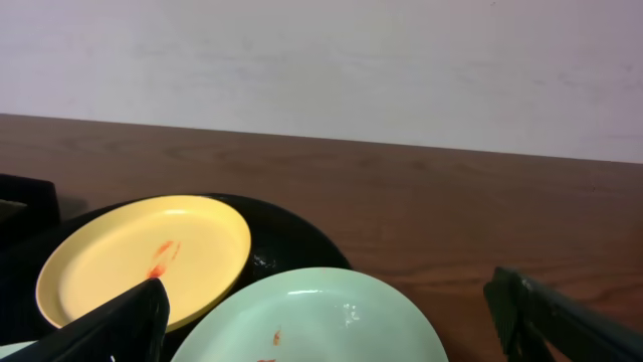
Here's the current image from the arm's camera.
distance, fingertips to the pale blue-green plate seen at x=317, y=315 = 18.8 cm
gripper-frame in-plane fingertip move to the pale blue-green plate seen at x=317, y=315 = 0.1 cm left; 14.0 cm down
